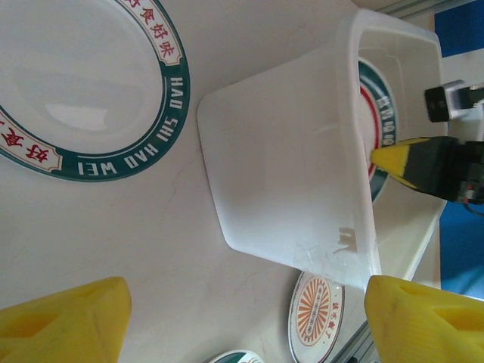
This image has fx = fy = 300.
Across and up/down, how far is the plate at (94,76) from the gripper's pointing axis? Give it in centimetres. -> 12.2 to the left, then 4.5 up
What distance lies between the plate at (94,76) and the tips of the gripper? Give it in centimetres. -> 22.3
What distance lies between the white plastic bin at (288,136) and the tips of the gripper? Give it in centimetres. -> 17.6
